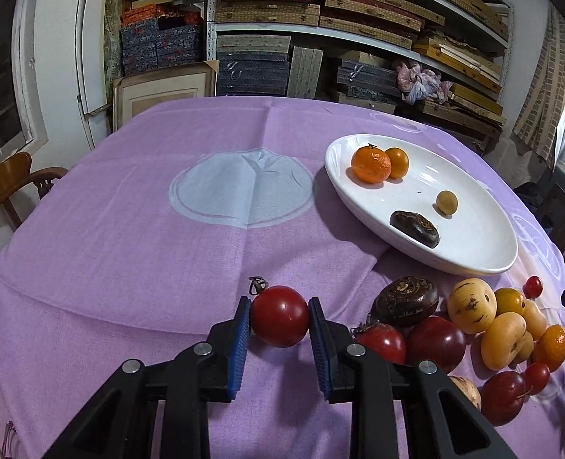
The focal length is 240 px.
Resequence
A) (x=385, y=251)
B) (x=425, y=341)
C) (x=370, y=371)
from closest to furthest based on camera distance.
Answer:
(x=370, y=371), (x=425, y=341), (x=385, y=251)

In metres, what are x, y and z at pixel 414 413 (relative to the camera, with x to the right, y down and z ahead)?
(0.041, 0.055, 0.049)

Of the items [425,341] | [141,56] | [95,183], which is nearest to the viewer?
[425,341]

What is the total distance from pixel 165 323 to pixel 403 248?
17.8 centimetres

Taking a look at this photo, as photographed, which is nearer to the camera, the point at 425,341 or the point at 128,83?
the point at 425,341

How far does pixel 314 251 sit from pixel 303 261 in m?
0.014

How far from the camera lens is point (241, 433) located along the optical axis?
0.088 metres

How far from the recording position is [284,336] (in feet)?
0.330

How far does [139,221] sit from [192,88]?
1.172 meters

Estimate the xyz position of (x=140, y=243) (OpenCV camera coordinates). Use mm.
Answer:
(-123, 10, 184)

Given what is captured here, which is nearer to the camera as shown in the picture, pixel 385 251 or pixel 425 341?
pixel 425 341

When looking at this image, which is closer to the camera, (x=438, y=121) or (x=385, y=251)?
(x=385, y=251)

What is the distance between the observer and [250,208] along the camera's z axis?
0.749 ft

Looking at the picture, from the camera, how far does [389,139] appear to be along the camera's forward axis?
0.321 meters

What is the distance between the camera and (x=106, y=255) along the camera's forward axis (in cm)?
17.0

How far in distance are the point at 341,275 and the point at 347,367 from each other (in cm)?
10.9

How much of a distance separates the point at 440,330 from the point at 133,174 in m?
0.354

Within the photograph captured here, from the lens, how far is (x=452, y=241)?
0.206 metres

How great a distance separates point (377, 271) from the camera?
182mm

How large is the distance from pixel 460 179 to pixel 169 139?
0.464 metres

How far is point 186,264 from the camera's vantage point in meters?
0.173

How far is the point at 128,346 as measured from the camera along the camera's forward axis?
11.8 cm

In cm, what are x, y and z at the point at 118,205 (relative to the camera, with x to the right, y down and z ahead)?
(-18.0, -2.9, 22.1)
